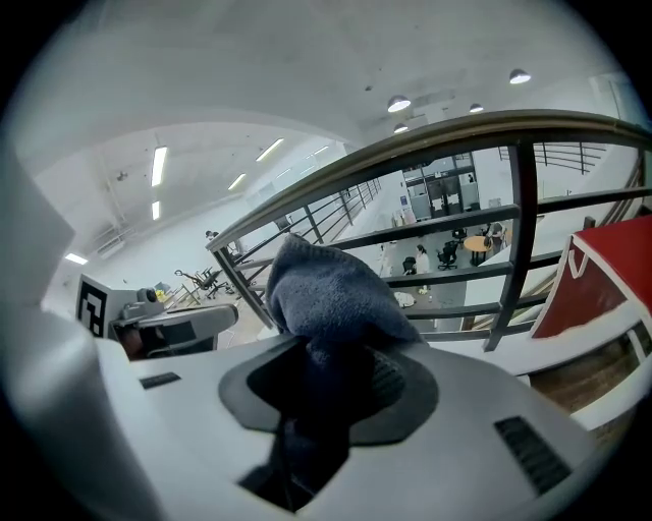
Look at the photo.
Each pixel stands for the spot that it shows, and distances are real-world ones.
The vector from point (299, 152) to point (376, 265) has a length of 5.03m.
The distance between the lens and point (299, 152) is 5.23m.
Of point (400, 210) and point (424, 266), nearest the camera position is point (424, 266).
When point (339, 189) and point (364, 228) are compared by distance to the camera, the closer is point (339, 189).
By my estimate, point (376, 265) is 4.43m from the camera.
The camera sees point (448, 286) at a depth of 4.02m.
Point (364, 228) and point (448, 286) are 3.48m apart.
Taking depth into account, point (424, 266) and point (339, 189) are 4.21m apart.
